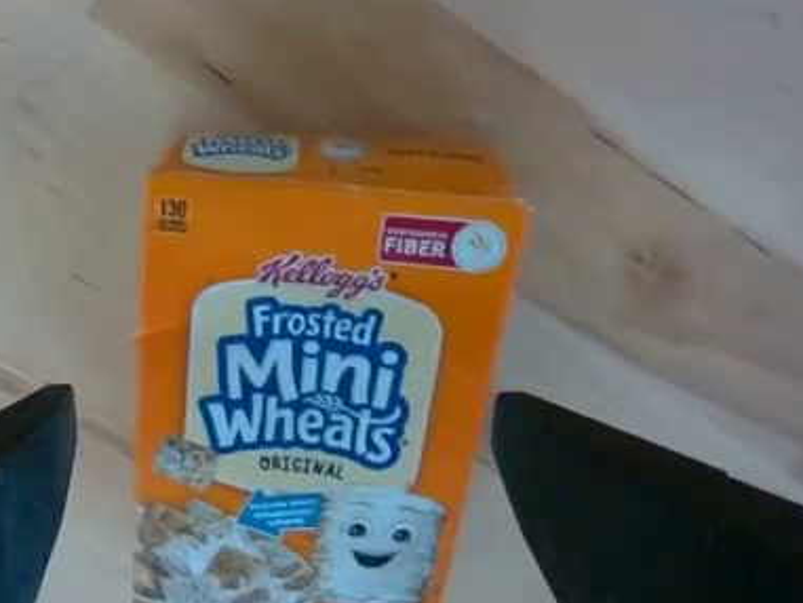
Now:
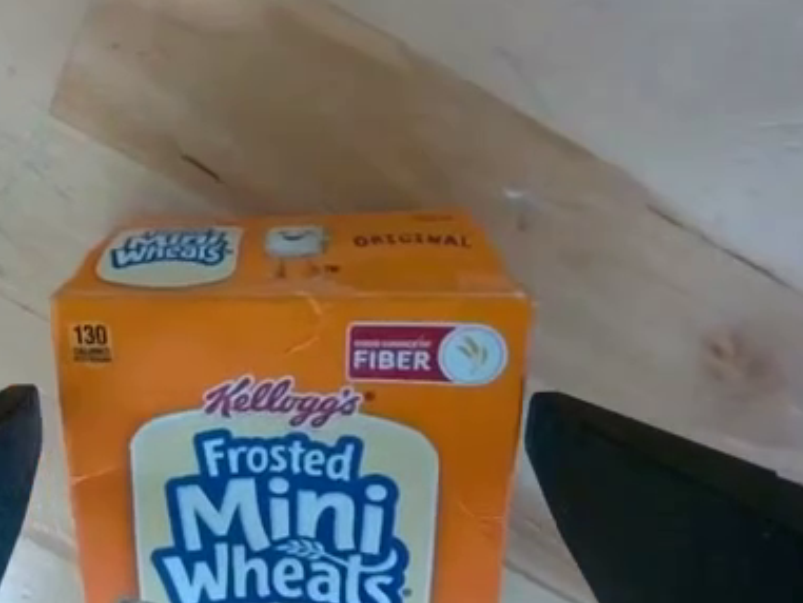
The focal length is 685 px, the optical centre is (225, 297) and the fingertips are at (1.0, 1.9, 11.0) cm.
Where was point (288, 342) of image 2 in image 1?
[334, 226]
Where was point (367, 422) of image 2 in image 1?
[389, 298]
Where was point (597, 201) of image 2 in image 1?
[551, 125]
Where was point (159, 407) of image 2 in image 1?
[220, 275]
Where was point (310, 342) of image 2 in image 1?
[351, 227]
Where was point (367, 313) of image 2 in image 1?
[400, 206]
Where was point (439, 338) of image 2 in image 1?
[454, 231]
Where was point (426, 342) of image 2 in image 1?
[444, 234]
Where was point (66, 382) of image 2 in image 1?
[148, 247]
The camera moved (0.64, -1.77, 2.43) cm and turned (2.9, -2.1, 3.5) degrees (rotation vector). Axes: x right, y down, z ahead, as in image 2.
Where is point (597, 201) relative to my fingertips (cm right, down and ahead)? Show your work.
In image 1: (551, 125)
Lens distortion: small
Without the rotation = (551, 125) rotated by (-2.9, 2.1, -3.5) degrees = (568, 138)
Shift in y = 138 - 201 = -63 px
Pixels from centre = 138 - 297 = -159 px
Depth = (focal length * move down - pixels from centre * move ahead) / shift = (685 * (-1.77) - (-159) * 2.43) / (-63) = (-1212.45 - (-386.37)) / (-63) = -826.08 / (-63) = 13.1 cm
Right of the camera = (x - centre x) * depth / focal length = (597 - 225) * 13.1 / 685 = 7.1 cm
Down from the camera = (y - centre y) * depth / focal length = (201 - 297) * 13.1 / 685 = -1.8 cm
Offset = (right, down, depth) - fingertips = (7.1, -1.8, 13.1) - (1.0, 1.9, 11.0) = (6.1, -3.7, 2.1) cm
Between the fingers? no
